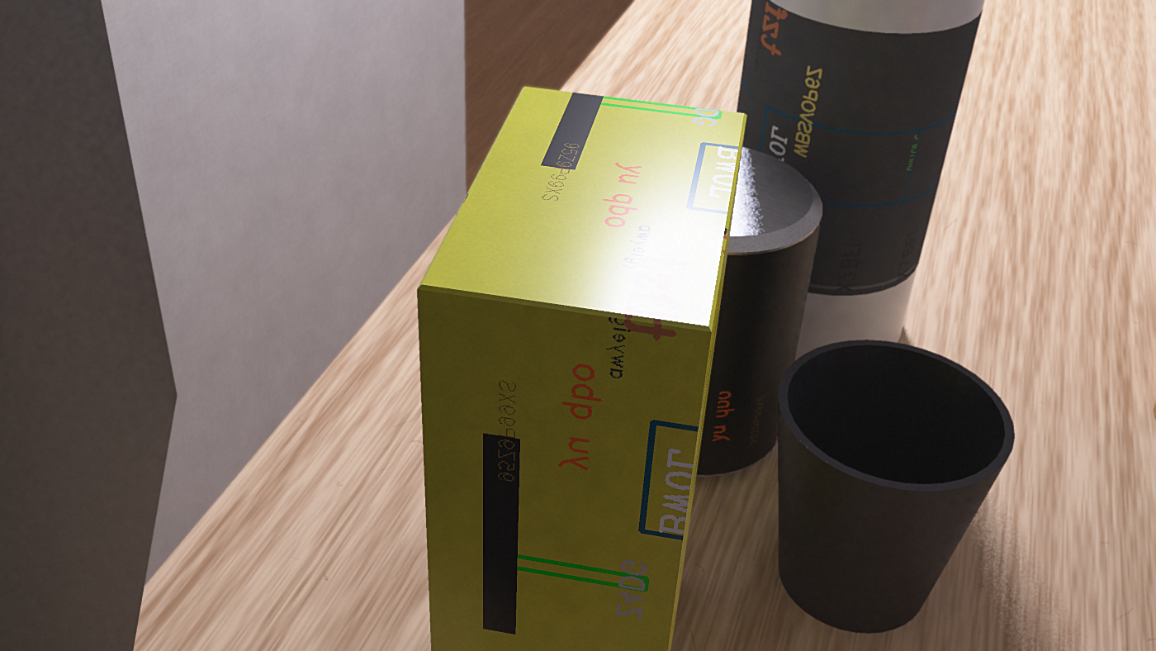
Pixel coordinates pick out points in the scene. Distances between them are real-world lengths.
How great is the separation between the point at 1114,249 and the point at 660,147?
0.407 metres

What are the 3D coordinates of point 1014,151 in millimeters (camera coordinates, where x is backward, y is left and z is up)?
(-704, -254, 101)

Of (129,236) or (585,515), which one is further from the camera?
(129,236)

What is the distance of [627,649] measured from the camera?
302 millimetres

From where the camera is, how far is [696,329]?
0.242 meters

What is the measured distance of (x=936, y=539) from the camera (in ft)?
1.235

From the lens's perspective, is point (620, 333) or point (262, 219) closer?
point (620, 333)

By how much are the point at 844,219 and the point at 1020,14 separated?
490mm

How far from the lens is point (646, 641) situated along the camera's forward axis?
29.9 cm

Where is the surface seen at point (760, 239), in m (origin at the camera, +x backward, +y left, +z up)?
(-0.406, -0.061, 0.029)

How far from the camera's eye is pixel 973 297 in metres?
0.579

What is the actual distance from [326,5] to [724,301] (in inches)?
27.05

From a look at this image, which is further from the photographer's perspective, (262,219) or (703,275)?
(262,219)

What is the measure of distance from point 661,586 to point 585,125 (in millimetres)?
117

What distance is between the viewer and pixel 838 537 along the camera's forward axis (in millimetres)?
381

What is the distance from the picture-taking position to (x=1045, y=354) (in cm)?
54.4

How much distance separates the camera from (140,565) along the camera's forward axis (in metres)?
0.314

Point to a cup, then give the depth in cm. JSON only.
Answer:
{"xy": [885, 430], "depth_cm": 42.8}
